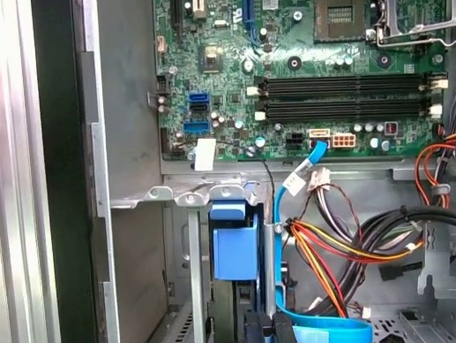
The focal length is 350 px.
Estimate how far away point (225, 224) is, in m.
0.17
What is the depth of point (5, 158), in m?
0.34
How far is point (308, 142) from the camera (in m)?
0.30
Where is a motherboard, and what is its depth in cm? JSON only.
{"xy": [273, 66], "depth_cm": 29.8}
